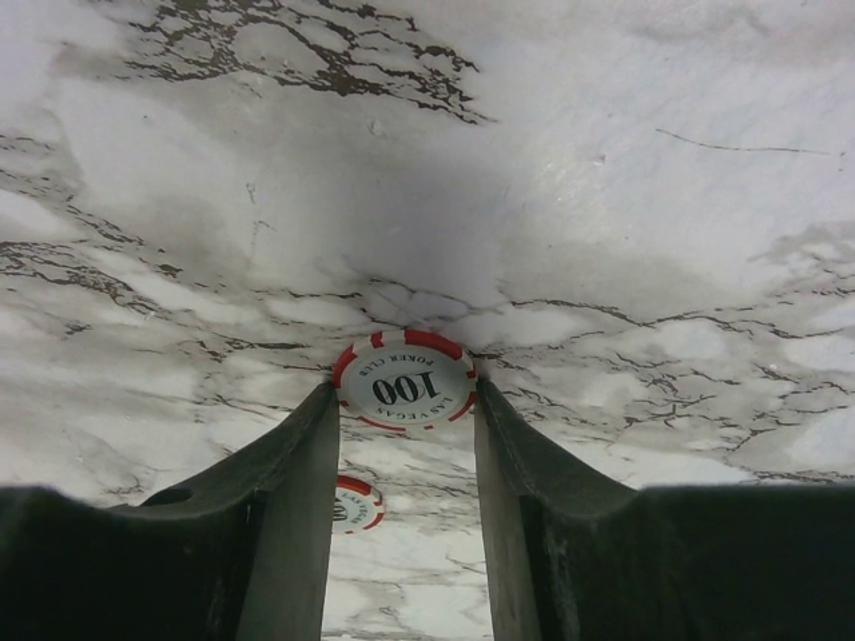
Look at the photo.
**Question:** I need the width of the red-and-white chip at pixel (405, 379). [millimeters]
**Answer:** 38

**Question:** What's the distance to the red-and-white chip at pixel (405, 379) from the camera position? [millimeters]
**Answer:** 141

